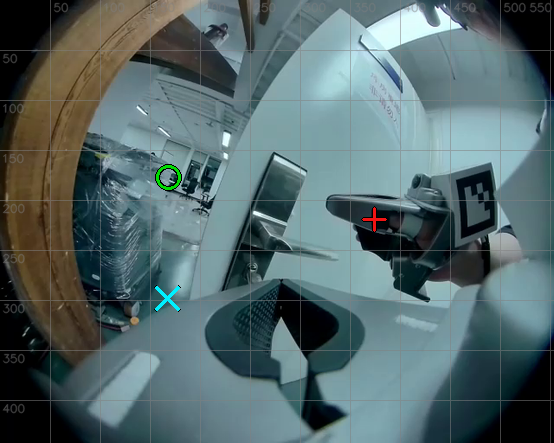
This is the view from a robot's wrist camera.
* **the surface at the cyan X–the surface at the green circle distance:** 96.0cm
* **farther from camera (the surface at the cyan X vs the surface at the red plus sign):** the surface at the cyan X
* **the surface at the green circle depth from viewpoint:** 73.7cm
